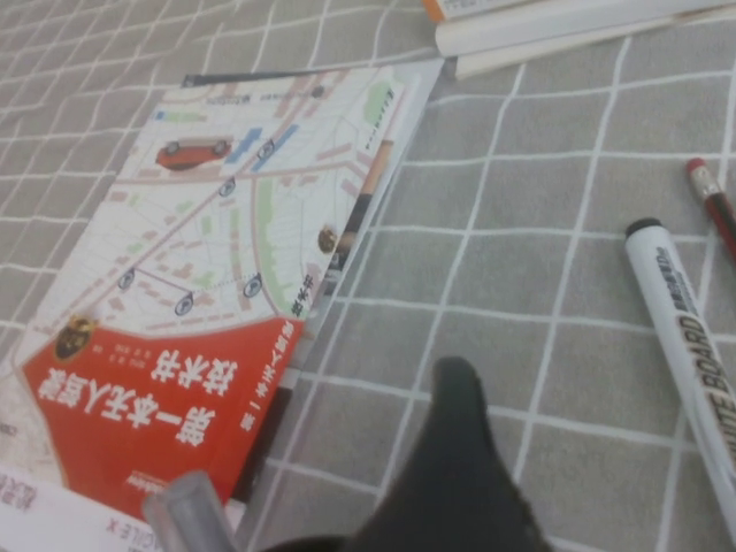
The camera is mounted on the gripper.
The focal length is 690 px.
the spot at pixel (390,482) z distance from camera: 26 centimeters
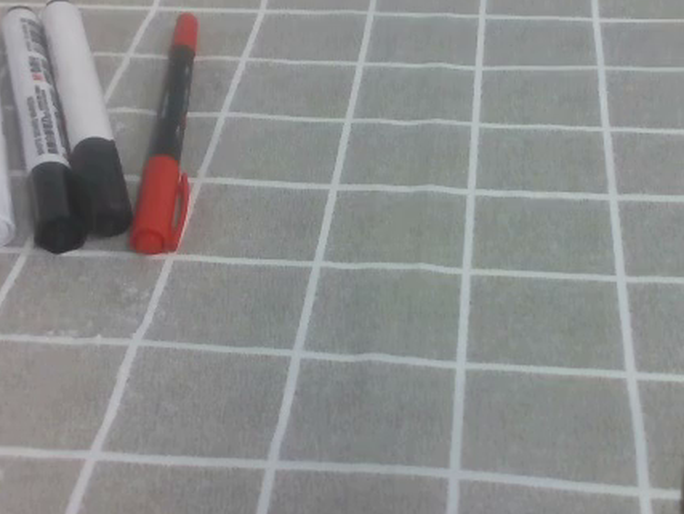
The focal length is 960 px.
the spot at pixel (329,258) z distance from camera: 31 centimeters
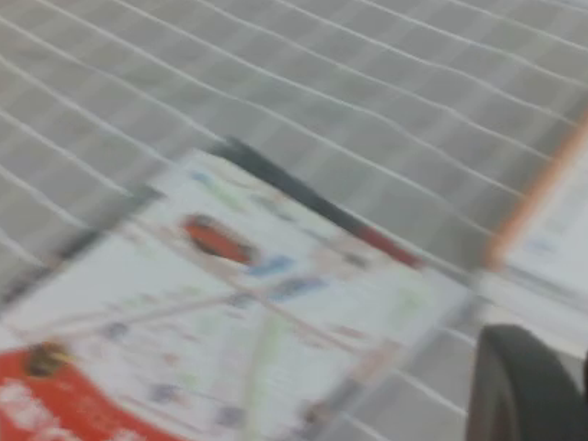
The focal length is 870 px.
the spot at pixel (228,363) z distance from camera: 46 centimeters
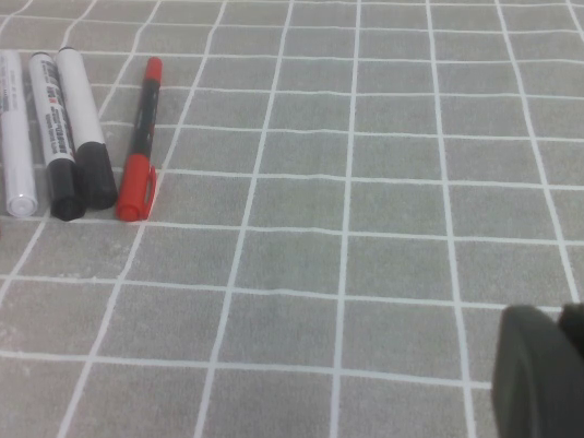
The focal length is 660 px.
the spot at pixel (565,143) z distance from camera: 35 centimeters
